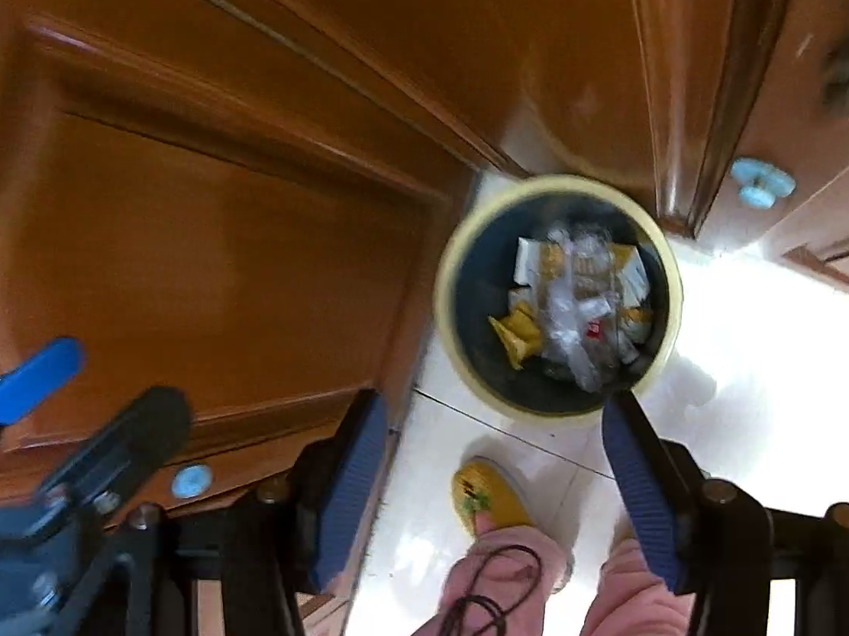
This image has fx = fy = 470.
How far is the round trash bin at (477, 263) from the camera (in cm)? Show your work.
Actual size ~ 24.0 cm
Edge pixels: (450, 358), (664, 237)
Size in the image = sqrt((664 - 450)**2 + (358 - 237)**2) = 246 px
Depth = focal length * actual size / size in the image = 470 * 24.0 / 246 = 45.9 cm
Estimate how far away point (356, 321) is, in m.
0.517
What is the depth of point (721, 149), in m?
0.226
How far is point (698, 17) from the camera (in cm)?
12.2
